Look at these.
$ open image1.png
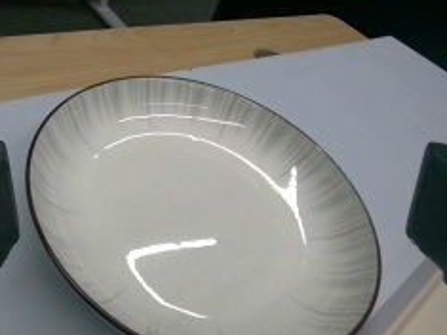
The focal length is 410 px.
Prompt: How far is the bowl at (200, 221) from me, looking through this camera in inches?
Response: 9.1

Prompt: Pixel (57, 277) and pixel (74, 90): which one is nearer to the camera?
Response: pixel (57, 277)

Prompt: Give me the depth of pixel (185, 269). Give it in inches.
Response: 8.1

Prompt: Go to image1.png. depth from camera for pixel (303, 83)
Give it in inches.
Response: 16.0

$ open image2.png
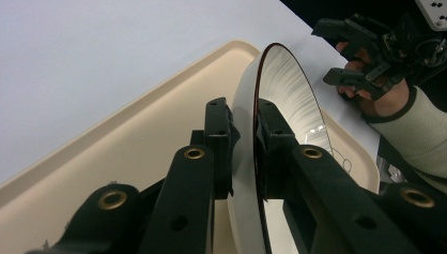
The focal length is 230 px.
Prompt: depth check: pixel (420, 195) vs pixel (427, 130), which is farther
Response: pixel (427, 130)

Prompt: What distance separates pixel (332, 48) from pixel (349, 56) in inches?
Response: 5.5

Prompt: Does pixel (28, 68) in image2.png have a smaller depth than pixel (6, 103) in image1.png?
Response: Yes.

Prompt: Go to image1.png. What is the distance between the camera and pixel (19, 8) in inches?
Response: 61.4

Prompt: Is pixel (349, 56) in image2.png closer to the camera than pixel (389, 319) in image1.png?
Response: No.

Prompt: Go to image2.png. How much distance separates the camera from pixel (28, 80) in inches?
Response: 7.2

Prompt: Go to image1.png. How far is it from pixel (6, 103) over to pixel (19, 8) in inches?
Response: 62.6

